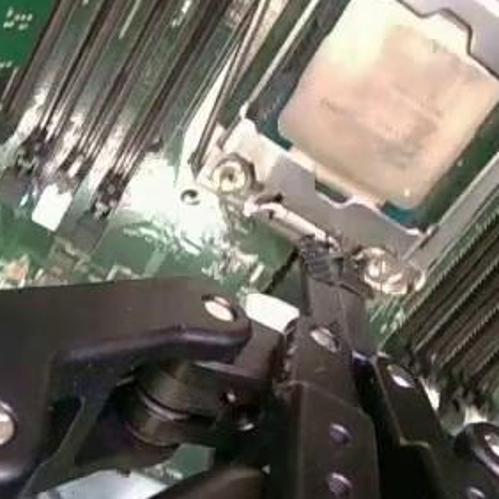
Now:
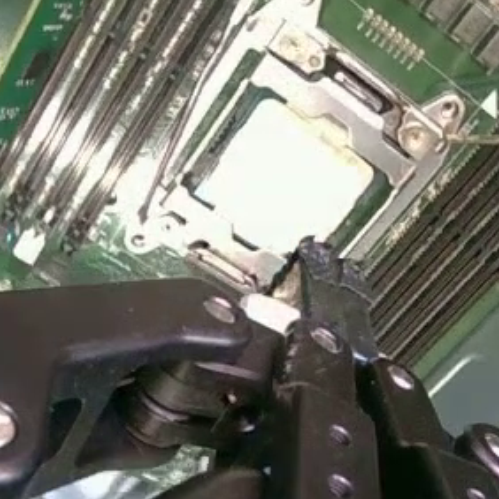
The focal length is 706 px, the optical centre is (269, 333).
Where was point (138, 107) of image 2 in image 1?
[189, 13]
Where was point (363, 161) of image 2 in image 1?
[490, 75]
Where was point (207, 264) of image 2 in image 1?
[280, 224]
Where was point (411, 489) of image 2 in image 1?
on the gripper
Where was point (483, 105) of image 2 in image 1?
out of view
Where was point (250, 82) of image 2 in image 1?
out of view
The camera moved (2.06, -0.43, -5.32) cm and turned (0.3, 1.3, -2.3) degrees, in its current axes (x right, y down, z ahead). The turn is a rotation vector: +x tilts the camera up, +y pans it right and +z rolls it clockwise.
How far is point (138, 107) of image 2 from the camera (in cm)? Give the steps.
Match in image 1: (189, 13)
Lens distortion: small
Without the rotation = (189, 13) rotated by (-0.3, -1.3, 2.3) degrees = (186, 13)
Disparity in y = 13 − 107 = -94 px
Pixels from centre = 13 − 333 = -320 px
Depth = (focal length × move down − pixels from centre × move ahead) ÷ disparity = (706 × (-0.43) − (-320) × (-5.32)) ÷ (-94) = (-303.58 − 1702.4) ÷ (-94) = -2005.98 ÷ (-94) = 21.3 cm
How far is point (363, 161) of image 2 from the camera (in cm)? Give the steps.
Match in image 1: (490, 75)
Lens distortion: small
Without the rotation = (490, 75) rotated by (-0.3, -1.3, 2.3) degrees = (482, 90)
Disparity in x = 482 − 363 = 119 px
Pixels from centre = 482 − 269 = 213 px
Depth = (focal length × move right − pixels from centre × move ahead) ÷ disparity = (706 × 2.06 − 213 × (-5.32)) ÷ 119 = (1454.36 − (-1133.16)) ÷ 119 = 2587.52 ÷ 119 = 21.7 cm
